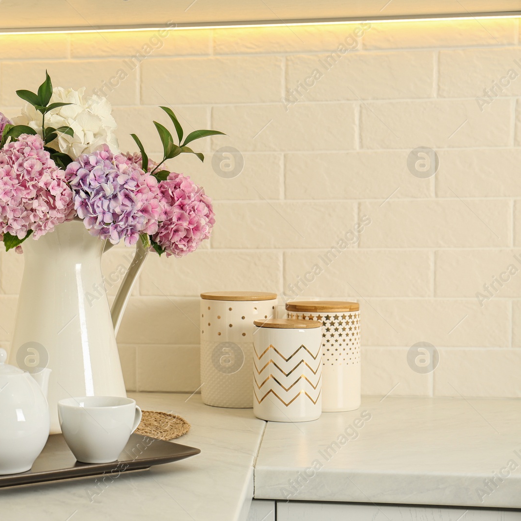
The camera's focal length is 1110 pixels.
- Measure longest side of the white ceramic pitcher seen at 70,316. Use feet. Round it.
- 1 ft
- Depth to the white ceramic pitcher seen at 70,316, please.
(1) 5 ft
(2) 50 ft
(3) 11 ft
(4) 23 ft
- 1
